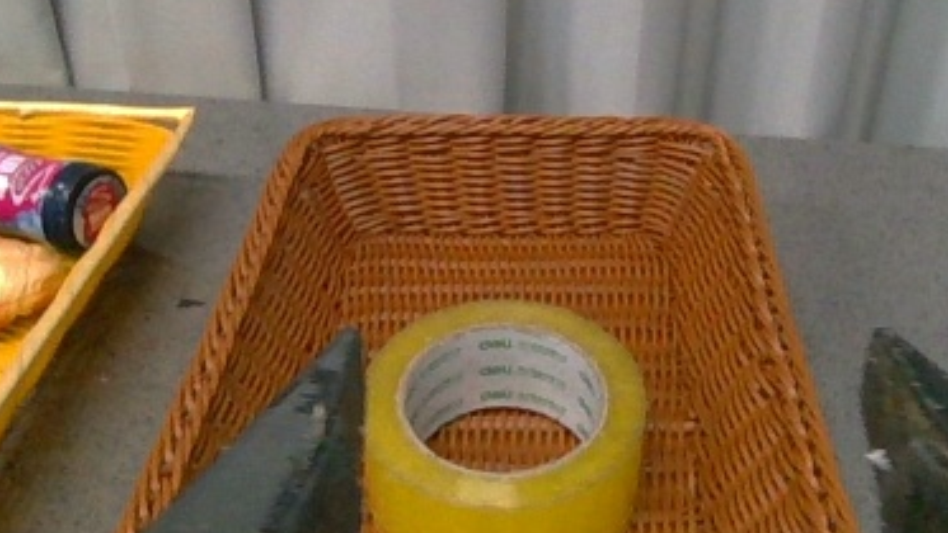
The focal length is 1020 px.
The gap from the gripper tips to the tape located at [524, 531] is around 28.0 cm.
